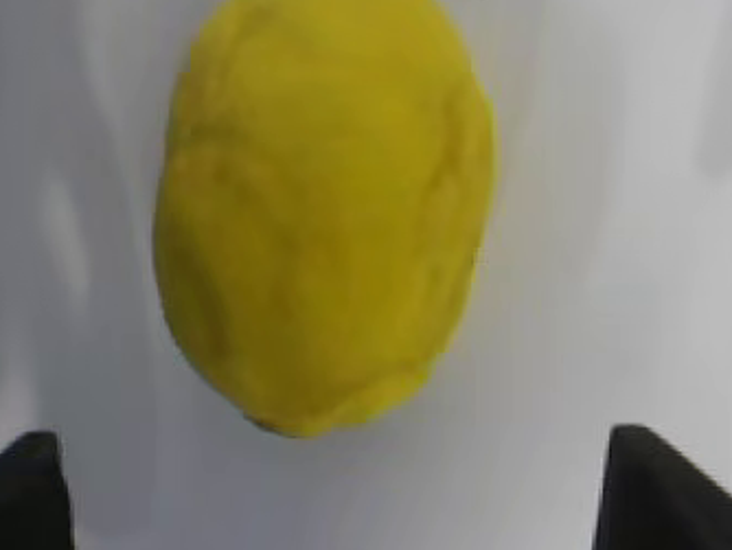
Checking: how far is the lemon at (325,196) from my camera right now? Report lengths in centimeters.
14.0 cm

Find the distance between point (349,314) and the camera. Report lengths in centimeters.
14.4 cm

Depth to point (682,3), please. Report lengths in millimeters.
166 mm

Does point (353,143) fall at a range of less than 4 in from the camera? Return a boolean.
false

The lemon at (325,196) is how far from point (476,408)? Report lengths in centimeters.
6.2 cm

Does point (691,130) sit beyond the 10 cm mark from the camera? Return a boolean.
true

